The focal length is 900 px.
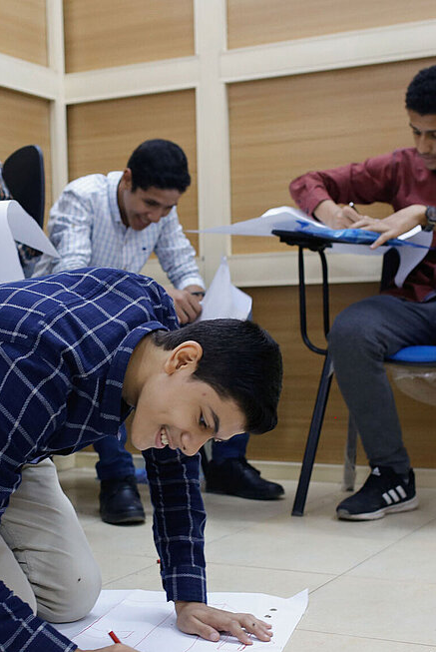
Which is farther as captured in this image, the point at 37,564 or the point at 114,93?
the point at 114,93

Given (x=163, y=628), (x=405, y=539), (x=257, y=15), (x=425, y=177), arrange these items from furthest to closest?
1. (x=257, y=15)
2. (x=425, y=177)
3. (x=405, y=539)
4. (x=163, y=628)

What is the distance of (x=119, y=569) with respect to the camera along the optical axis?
1.89m

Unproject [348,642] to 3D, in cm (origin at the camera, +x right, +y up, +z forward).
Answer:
(21, -50, 141)

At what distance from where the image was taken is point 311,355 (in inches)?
116

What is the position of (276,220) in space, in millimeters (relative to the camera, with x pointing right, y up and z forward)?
(155, 278, 2366)

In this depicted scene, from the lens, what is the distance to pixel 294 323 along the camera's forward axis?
2990 millimetres

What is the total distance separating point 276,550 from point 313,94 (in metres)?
1.58

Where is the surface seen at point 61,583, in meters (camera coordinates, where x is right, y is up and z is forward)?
(-0.26, -0.43, 1.49)

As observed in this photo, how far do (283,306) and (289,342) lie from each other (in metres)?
0.13

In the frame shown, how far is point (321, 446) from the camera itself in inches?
116

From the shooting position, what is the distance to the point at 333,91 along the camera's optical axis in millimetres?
2932

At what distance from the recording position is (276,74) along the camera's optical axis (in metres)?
3.00

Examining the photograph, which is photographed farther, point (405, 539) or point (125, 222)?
point (125, 222)

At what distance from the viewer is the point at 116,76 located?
10.7 feet

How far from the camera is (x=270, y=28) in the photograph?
9.98ft

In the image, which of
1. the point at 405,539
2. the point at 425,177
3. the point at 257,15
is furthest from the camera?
the point at 257,15

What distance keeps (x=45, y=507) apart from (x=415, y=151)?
1592mm

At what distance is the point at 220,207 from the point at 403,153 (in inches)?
28.5

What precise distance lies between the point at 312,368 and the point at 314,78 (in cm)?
95

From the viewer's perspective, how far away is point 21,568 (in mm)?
1528

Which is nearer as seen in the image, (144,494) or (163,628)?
(163,628)

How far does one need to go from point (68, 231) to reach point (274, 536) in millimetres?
1085
